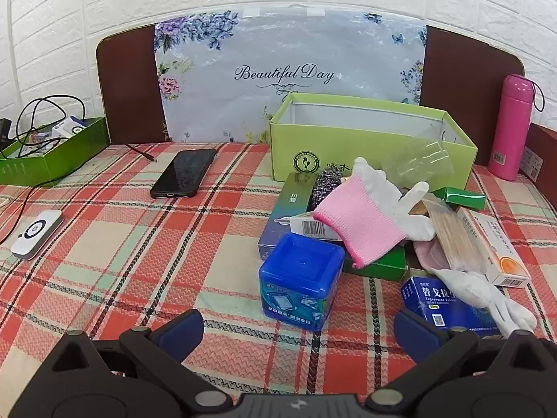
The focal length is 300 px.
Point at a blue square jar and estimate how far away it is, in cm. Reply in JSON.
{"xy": [300, 280], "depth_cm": 21.1}
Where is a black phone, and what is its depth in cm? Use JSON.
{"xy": [184, 174], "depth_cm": 42.0}
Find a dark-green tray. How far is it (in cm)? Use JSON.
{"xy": [51, 155], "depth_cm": 40.5}
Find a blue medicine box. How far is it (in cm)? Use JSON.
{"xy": [439, 300], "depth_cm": 21.4}
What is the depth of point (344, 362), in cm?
21.7
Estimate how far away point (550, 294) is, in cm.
26.2
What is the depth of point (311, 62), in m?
0.436
